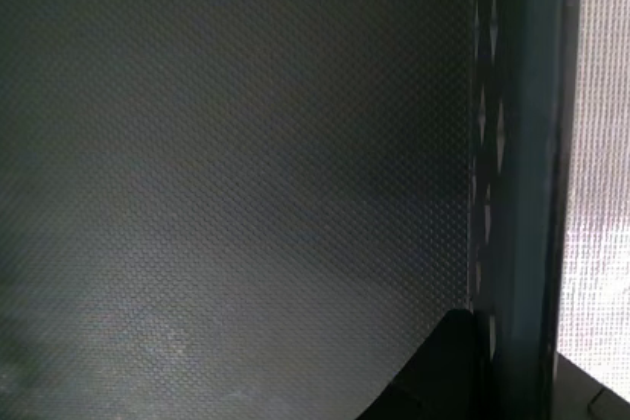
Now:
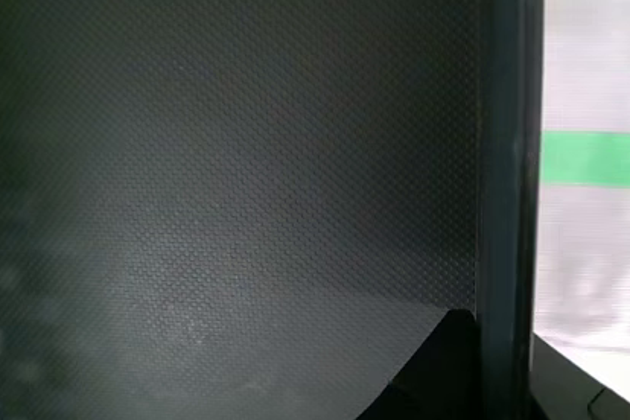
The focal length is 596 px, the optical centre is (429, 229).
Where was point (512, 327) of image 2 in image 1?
on the gripper
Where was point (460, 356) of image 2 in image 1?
on the gripper
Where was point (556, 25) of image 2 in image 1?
out of view
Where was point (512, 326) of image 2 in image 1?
on the gripper
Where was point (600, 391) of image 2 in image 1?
on the gripper
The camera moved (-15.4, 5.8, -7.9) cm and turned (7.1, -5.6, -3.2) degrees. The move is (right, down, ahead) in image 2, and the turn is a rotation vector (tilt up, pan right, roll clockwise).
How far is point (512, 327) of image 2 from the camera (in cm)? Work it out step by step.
Match in image 1: it moves with the camera, so can't triangulate
Depth by eye ≈ 7.5 cm
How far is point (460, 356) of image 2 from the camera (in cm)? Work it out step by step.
Match in image 1: it moves with the camera, so can't triangulate
Depth by eye ≈ 8.4 cm
